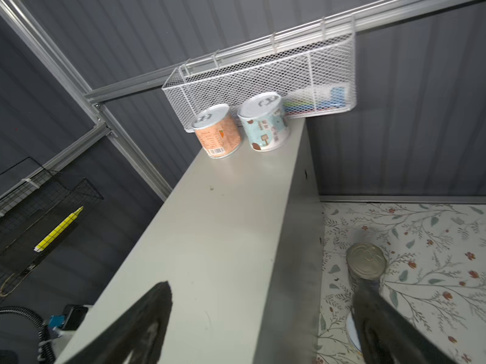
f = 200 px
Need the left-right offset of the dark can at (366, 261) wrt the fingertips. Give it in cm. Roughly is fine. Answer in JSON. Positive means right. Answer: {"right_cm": 21}
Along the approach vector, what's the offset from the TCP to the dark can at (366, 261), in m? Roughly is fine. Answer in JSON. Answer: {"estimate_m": 0.23}
